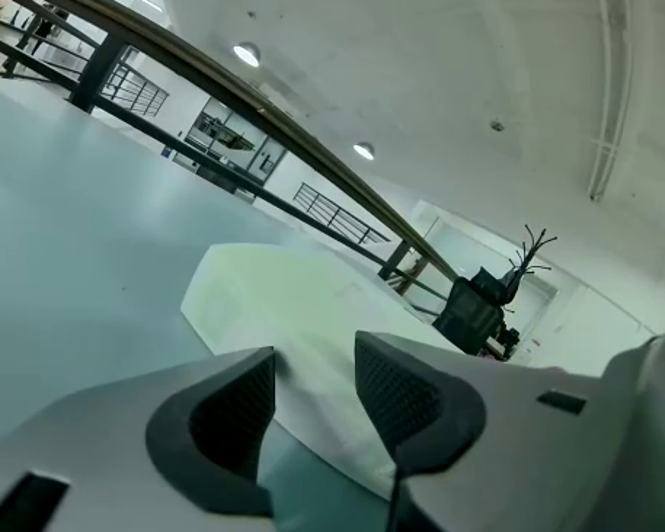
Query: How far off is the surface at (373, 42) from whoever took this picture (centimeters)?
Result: Around 231.3cm.
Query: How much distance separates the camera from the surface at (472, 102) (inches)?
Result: 98.9in from the camera.
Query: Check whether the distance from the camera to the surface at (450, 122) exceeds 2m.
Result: Yep
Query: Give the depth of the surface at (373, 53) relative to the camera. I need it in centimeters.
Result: 252.3cm from the camera.
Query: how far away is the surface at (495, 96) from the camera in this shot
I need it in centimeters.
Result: The surface at (495, 96) sits about 215.2cm away.
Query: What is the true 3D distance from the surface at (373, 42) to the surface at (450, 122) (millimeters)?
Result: roughly 1951mm
